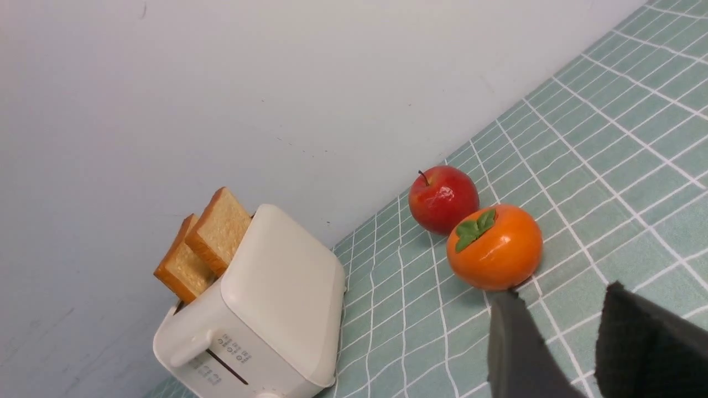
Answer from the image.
Input: From where this photo was taken, how far away is the bread machine at (260, 314)?
(a) 25.7 cm
(b) 49.3 cm
Output: b
Input: The spot at (323, 298) closer than 40 cm to the lens?
(a) Yes
(b) No
Output: b
Input: From the camera, how far is the toast at (204, 242)?
(a) 53.1 cm
(b) 114.8 cm
Output: a
Input: I'd like the distance from the camera to the spot at (673, 56).
(a) 54.8 cm
(b) 119.9 cm
(c) 25.0 cm
Output: a
Input: Find the depth of the spot at (495, 175).
(a) 64.1 cm
(b) 29.3 cm
Output: a
